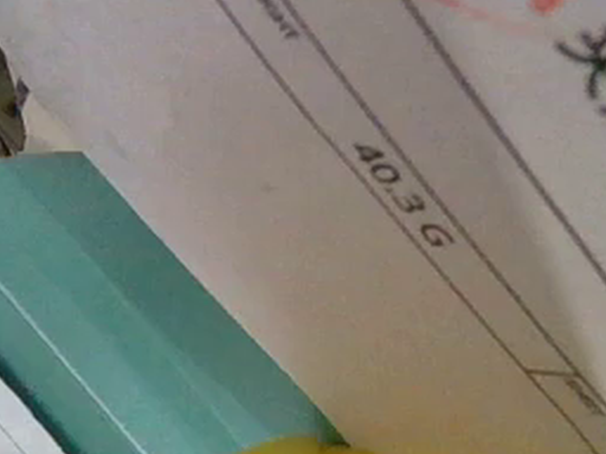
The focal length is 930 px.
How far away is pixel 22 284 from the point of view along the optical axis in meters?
0.108

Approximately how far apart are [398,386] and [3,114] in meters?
0.041

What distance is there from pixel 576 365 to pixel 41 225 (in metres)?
0.056

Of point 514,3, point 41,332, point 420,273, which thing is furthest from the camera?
point 41,332

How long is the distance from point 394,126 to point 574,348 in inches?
0.76

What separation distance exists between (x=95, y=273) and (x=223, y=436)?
2.4 centimetres

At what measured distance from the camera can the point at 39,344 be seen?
11.8cm

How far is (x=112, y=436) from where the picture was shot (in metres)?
0.126

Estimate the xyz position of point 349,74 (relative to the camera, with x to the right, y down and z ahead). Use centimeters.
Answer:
(0.3, -0.9, 5.5)

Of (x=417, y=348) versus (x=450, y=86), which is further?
(x=417, y=348)

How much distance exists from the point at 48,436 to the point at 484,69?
0.358 ft

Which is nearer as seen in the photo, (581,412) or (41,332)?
(581,412)

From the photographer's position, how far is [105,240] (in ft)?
0.296

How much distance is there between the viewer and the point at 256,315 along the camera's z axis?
3.26 inches

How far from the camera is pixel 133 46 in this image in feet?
0.212

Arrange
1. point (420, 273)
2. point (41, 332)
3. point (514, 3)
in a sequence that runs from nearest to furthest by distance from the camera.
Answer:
point (514, 3)
point (420, 273)
point (41, 332)

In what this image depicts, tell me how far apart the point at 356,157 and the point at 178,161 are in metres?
0.018

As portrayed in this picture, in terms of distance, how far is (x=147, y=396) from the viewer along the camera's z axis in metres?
0.110

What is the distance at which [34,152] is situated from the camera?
0.275 ft

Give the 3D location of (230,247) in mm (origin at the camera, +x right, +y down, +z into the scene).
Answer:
(-6, 2, 77)

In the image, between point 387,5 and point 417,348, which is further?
point 417,348

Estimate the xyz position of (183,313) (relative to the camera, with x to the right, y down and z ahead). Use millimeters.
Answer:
(-11, 8, 91)

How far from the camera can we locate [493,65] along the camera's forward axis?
48 millimetres
